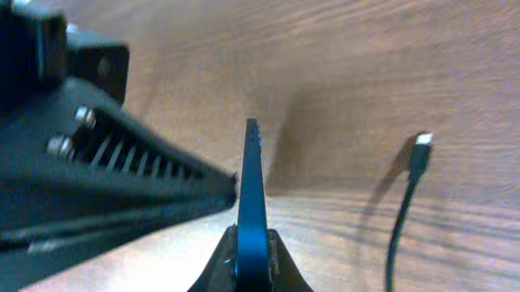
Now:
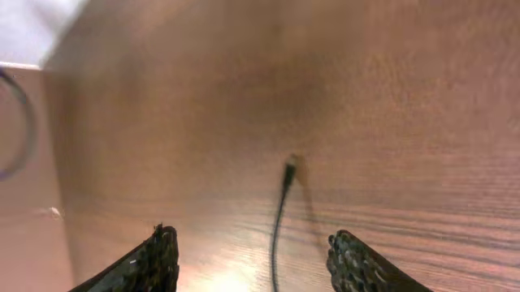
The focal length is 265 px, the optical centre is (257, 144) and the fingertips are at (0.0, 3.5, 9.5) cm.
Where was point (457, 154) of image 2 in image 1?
out of view
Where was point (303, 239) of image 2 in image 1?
[425, 254]
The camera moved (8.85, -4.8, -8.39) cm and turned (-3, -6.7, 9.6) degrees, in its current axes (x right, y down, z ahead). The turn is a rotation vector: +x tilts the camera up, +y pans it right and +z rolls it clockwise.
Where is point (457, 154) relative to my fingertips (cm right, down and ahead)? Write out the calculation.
In image 1: out of view, so can't triangulate
Depth ≈ 15.9 cm
Right of the camera ≈ 12.2 cm
Down from the camera ≈ 0.6 cm
Offset = (right, down, depth) - fingertips = (12.2, 0.6, 15.9) - (0.0, 3.5, 9.5) = (12.2, -2.9, 6.4) cm
Between the fingers? no
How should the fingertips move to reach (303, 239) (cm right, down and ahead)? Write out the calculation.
In image 1: (425, 254)
Lens distortion: small
With the camera's turn undone = (425, 254) rotated by (3, 6.7, -9.6) degrees = (485, 213)
Parallax in x = 485 - 303 = 182 px
Pixels from centre = 485 - 257 = 228 px
Depth = (focal length × move right - pixels from centre × move ahead) / parallax = (265 × 8.85 - 228 × (-8.39)) / 182 = (2345.25 - (-1912.92)) / 182 = 4258.17 / 182 = 23.4 cm
Right of the camera = (x - centre x) × depth / focal length = (303 - 257) × 23.4 / 265 = 4.1 cm
Down from the camera = (y - centre y) × depth / focal length = (239 - 144) × 23.4 / 265 = 8.4 cm
Offset = (right, down, depth) - fingertips = (4.1, 8.4, 23.4) - (0.0, 3.5, 9.5) = (4.1, 4.9, 13.9) cm
Between the fingers? no
